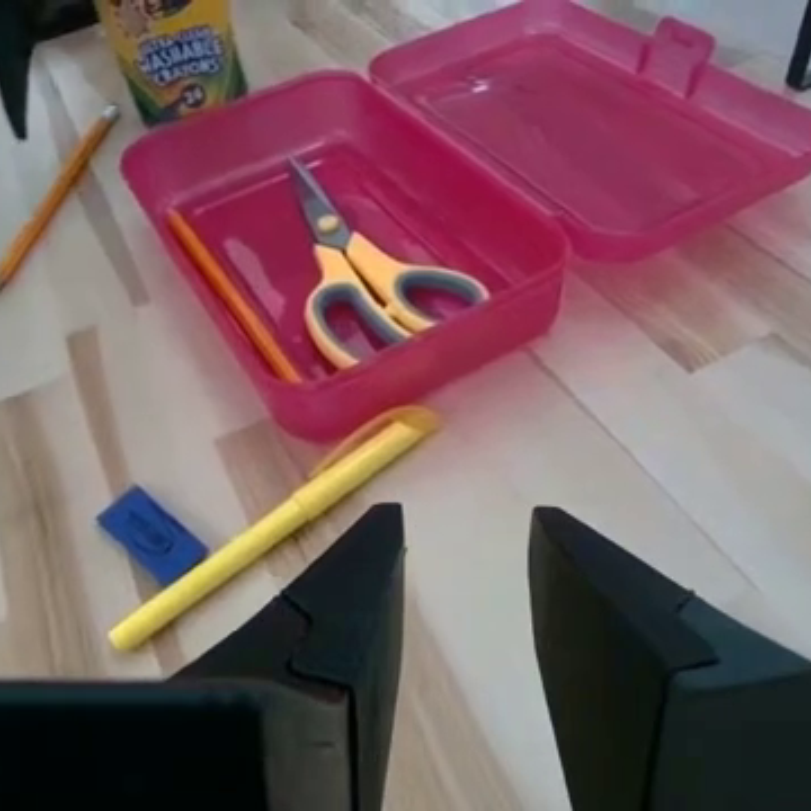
Project the centers of the yellow-handled scissors and the thin orange stick @ (230, 298) onto the image's horizontal axis. Which end of the resulting interval, right or left, comes from the thin orange stick @ (230, 298)?
left
If this picture were projected onto a screen, which side would the thin orange stick @ (230, 298) be on for the audience in front: right or left?
left
